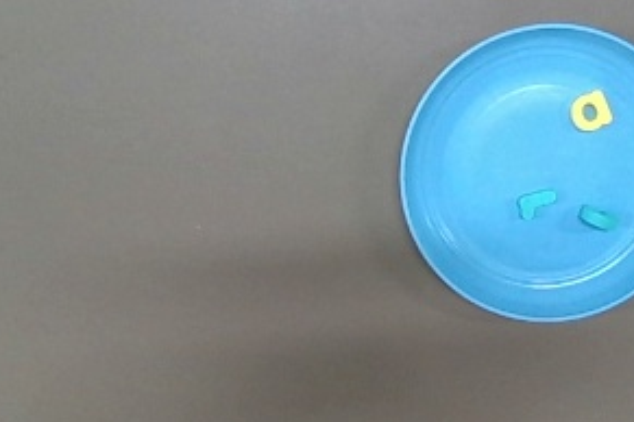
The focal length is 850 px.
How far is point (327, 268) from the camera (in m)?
0.586
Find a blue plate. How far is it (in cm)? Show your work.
Pixel: (493, 140)
Edges: (551, 25), (551, 320)
Size in the image = 320 - 25 = 295 px
Physical size ~ 19.7 cm
Distance from the camera = focal length * physical size / size in the image = 850 * 19.7 / 295 = 56.8 cm
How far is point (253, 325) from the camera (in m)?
0.592
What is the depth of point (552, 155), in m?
0.567
